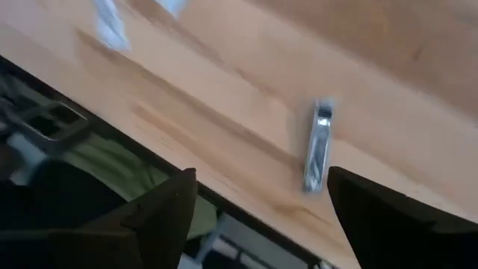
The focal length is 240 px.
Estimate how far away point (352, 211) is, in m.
0.086
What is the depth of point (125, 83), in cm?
23.7
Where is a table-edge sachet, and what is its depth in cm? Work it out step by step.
Location: (319, 146)
Endpoints: (308, 144), (329, 147)
Span in the image = √((329 − 308)² + (147 − 144)²) = 21 px
True span ≈ 1.6 cm
Distance = focal length × true span ÷ span in the image = 240 × 1.6 ÷ 21 = 18.3 cm
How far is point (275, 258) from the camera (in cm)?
27.4
